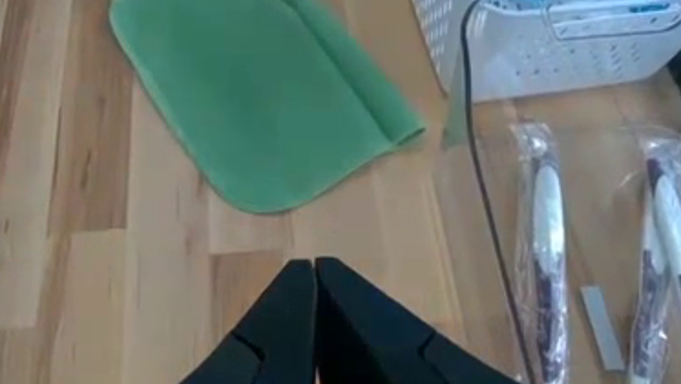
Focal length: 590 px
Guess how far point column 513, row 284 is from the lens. 303 millimeters
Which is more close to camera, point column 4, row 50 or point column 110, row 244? point column 110, row 244
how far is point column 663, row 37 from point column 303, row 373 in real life 309 millimeters
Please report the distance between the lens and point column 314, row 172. 321 millimeters
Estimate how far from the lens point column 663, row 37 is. 310 millimeters
